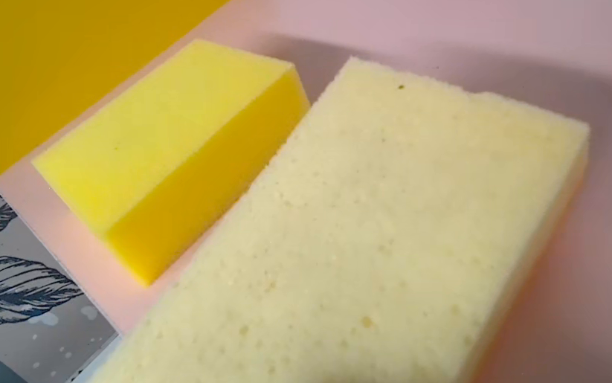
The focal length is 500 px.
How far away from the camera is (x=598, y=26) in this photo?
0.177m

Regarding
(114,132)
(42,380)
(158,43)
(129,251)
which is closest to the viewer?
(129,251)

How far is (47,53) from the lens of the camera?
25.7 cm

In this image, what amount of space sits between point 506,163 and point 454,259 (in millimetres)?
28

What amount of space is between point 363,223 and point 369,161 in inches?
0.71

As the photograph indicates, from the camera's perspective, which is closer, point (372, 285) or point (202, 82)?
point (372, 285)

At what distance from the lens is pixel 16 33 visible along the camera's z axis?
0.245 meters

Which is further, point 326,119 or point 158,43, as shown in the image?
point 158,43

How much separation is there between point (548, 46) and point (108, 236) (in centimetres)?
16.3

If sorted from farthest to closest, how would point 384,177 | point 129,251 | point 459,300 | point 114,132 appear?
point 114,132
point 129,251
point 384,177
point 459,300

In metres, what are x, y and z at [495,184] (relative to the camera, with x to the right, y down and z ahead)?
(0.045, -0.002, 0.118)

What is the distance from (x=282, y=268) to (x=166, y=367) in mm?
32

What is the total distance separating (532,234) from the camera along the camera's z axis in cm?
10.9

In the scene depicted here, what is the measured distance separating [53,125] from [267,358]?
21.4 centimetres

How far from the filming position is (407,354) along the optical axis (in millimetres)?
102

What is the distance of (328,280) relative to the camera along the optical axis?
0.382 feet

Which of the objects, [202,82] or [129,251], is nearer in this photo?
[129,251]

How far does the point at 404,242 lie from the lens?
4.55 inches

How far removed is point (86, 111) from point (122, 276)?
13.7cm

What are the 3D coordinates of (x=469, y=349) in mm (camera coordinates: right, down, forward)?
(32, 28, 99)

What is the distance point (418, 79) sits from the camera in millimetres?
146

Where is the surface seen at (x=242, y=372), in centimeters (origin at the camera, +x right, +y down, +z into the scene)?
(-1.3, 3.5, 11.0)

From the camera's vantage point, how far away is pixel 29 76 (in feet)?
0.836
